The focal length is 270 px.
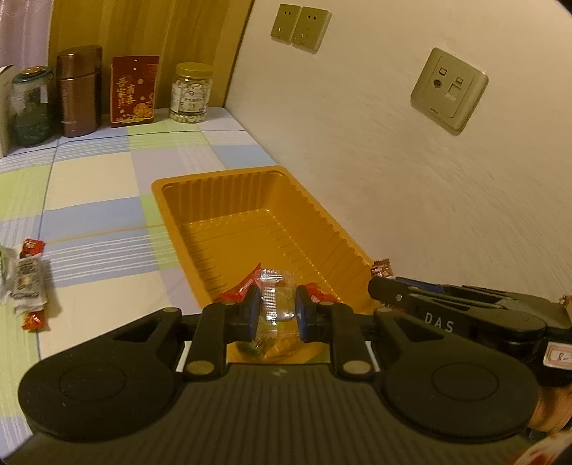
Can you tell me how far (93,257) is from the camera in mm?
279

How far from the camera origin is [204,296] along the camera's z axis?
225 mm

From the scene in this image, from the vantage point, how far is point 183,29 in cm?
49.1

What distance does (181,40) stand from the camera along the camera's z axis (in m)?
0.51

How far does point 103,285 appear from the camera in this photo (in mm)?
258

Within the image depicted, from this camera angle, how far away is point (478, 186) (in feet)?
0.82

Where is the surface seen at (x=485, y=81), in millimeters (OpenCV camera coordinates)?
(240, -167, 204)

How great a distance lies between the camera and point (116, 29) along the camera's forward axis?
1.295ft

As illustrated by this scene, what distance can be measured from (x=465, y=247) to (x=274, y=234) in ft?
0.90

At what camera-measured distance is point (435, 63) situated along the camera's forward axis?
24.7 centimetres

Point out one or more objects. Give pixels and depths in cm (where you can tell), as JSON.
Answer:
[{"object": "brown canister", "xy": [78, 88], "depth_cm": 37.8}, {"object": "glass jar", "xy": [192, 92]}, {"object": "dark jar", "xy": [29, 107]}, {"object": "clear-wrapped snack", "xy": [273, 296]}, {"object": "red box", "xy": [134, 88], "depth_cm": 46.2}, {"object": "orange plastic tray", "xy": [221, 200], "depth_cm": 38.1}]

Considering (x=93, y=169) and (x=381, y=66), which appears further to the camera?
(x=93, y=169)

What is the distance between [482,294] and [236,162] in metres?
0.47

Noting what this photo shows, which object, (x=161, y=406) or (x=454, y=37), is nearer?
(x=161, y=406)

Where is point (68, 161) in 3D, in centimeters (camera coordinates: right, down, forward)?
(-40.1, -12.5, 38.4)

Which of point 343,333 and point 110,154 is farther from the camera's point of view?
point 110,154

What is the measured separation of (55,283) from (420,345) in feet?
1.16

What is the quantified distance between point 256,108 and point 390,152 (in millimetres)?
372
